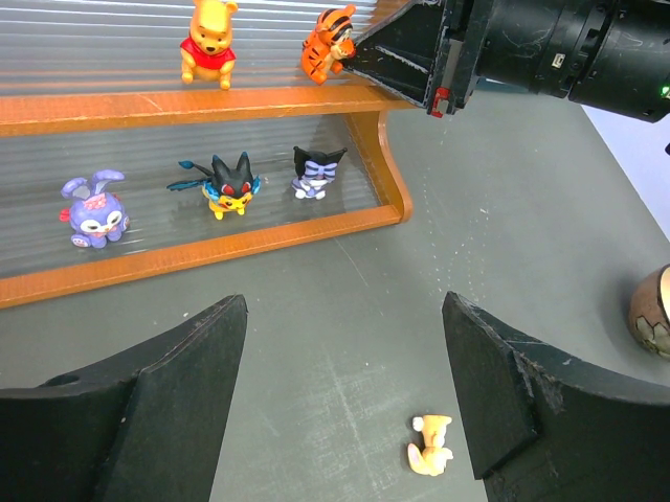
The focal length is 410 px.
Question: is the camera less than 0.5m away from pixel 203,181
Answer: Yes.

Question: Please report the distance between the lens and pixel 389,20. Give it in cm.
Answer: 25.4cm.

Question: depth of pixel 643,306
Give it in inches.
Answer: 19.1in.

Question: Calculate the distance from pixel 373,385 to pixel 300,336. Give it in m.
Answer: 0.081m.

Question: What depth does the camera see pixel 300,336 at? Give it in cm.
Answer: 37.2cm.

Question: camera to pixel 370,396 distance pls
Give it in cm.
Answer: 37.2cm.

